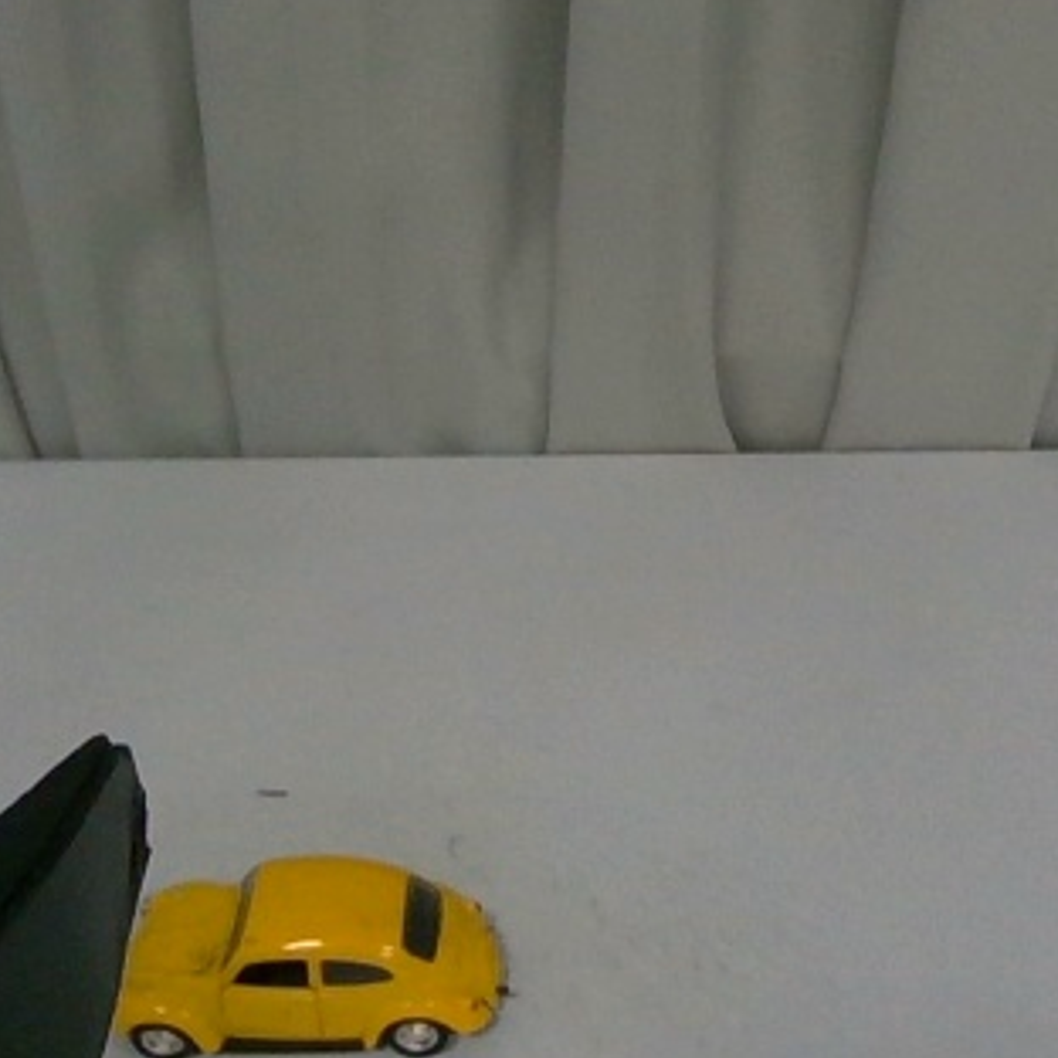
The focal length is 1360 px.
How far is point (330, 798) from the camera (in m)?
0.45
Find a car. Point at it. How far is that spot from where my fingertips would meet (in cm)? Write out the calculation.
Where the fingertips would meet: pixel (623, 747), depth ~ 10.0 cm
Car: pixel (317, 961), depth ~ 31.4 cm
Ahead = object depth - fingertip depth = 31.4 - 10.0 = 21.4 cm
Right of the fingertips ~ -5.4 cm
Down from the fingertips ~ 9.8 cm
Straight-line distance = sqrt(ahead**2 + right**2 + down**2) = sqrt(21.4**2 + (-5.4)**2 + 9.8**2) = 24.1 cm
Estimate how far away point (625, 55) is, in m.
0.47
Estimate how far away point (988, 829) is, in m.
0.44
